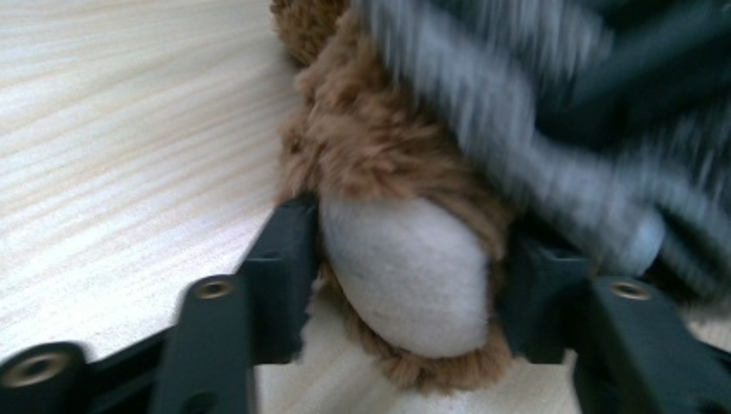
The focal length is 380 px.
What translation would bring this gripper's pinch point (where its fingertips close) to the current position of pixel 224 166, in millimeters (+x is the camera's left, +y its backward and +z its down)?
(61, -24, -22)

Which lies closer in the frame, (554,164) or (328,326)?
(554,164)

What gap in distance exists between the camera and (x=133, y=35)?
0.170 metres

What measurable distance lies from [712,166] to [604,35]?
0.113 feet

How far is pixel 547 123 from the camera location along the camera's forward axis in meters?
0.077

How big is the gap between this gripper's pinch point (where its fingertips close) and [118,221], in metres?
0.087

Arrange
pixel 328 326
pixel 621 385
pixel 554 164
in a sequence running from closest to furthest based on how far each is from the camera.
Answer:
pixel 621 385
pixel 554 164
pixel 328 326

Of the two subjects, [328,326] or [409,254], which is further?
[328,326]

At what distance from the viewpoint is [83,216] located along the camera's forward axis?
11.4 cm

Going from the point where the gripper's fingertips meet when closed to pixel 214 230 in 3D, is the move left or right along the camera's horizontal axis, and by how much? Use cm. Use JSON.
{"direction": "left", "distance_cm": 5.8}

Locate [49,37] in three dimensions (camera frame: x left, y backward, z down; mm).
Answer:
(134, -158, -72)

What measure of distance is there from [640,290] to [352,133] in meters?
0.059

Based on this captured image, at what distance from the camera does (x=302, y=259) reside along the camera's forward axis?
0.078 m

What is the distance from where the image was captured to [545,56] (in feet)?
0.252

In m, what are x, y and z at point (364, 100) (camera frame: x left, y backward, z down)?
(0.000, -0.079, -0.022)

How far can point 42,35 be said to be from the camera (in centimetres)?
15.7

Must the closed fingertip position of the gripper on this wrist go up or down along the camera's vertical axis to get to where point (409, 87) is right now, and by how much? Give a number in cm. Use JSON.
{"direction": "up", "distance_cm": 3.2}

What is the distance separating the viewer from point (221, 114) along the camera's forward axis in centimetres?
15.2

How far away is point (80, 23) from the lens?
16.7 cm

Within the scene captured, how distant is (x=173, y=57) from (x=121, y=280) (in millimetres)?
108

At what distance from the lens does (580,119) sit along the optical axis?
0.253 ft

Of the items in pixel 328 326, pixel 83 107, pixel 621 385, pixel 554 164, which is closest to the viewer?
pixel 621 385

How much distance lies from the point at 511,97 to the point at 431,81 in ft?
0.051

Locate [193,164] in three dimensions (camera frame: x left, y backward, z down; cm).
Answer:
(6.2, -13.5, -1.5)

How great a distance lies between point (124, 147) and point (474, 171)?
0.405 ft

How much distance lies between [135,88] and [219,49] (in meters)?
0.046
